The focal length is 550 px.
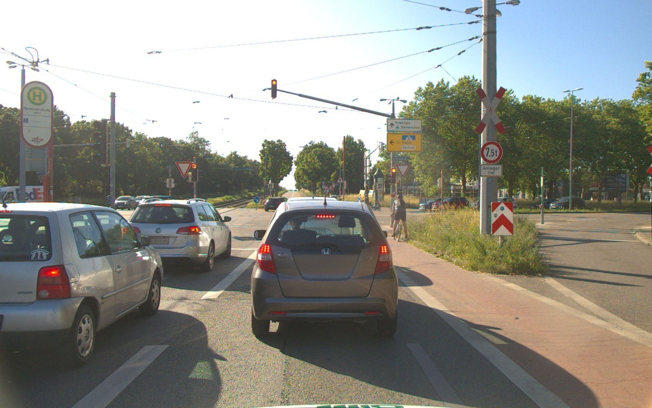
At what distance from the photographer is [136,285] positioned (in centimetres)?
629

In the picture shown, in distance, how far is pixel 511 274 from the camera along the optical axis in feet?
39.3

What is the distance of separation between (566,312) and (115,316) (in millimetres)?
6011

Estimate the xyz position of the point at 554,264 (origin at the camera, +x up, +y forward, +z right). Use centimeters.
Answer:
(-154, 1382, 561)

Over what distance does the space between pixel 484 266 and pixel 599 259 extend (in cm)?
478

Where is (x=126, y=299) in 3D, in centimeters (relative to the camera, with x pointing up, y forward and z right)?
(-102, 600, -225)

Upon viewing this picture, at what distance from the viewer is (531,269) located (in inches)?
480

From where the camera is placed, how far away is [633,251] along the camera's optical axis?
17.7 meters

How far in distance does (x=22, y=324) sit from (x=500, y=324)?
5.36 metres

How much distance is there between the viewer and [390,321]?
20.1ft

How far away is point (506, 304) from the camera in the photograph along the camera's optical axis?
8.36m

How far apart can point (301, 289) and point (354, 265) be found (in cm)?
63

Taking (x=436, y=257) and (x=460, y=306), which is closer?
(x=460, y=306)

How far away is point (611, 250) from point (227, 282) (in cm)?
1341

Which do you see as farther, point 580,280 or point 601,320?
point 580,280

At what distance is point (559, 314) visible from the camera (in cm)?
772

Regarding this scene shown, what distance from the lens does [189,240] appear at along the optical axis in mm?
10976

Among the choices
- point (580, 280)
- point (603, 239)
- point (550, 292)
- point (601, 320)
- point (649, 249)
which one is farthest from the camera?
point (603, 239)

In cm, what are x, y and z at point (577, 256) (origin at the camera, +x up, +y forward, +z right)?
(-154, 1591, 714)

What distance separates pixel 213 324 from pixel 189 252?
4355 mm

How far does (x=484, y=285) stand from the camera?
10287mm

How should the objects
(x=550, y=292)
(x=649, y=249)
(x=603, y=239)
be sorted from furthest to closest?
1. (x=603, y=239)
2. (x=649, y=249)
3. (x=550, y=292)

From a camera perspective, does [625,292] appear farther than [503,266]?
No
